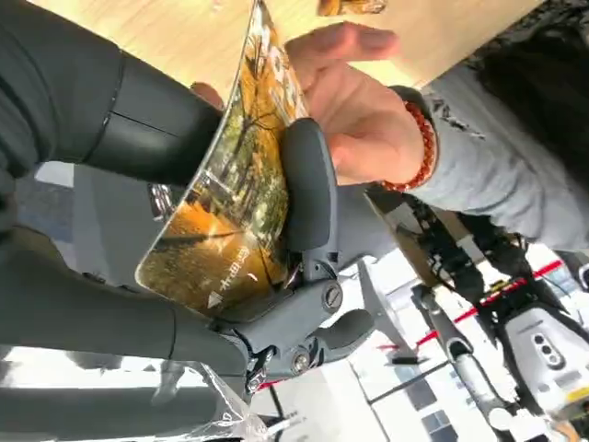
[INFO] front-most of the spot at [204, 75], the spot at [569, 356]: the spot at [204, 75]
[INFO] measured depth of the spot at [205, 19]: 34.5 cm
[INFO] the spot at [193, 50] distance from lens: 36.1 cm
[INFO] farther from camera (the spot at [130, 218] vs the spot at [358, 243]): the spot at [358, 243]
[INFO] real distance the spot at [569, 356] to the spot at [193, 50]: 147.0 cm
